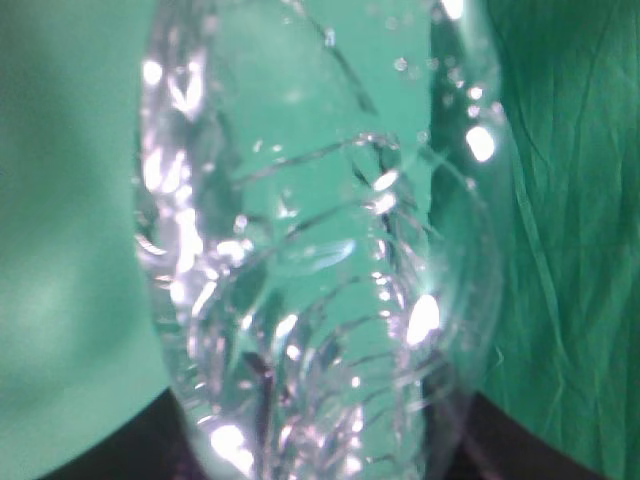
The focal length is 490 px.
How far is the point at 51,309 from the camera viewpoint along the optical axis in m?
0.158

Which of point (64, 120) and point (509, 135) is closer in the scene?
point (64, 120)

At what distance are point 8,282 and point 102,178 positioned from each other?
4.6cm

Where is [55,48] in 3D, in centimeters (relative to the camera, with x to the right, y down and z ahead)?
(-8.9, -5.8, 16.6)

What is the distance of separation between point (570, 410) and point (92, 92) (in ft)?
1.197

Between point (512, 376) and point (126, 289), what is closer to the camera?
point (126, 289)

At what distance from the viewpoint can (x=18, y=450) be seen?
0.147 metres

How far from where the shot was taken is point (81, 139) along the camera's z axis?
17.0 cm

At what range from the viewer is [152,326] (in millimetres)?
186

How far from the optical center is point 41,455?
152mm

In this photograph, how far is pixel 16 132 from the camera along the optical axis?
153 mm

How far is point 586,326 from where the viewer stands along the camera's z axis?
0.359 meters

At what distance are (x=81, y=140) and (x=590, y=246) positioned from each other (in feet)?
1.129

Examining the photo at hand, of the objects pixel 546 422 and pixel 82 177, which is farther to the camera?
pixel 546 422

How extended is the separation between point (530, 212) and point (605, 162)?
2.46 inches

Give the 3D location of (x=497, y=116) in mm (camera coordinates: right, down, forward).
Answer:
(146, -89, 410)

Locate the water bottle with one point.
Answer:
[311, 251]

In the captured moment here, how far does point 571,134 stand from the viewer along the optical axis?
382 mm
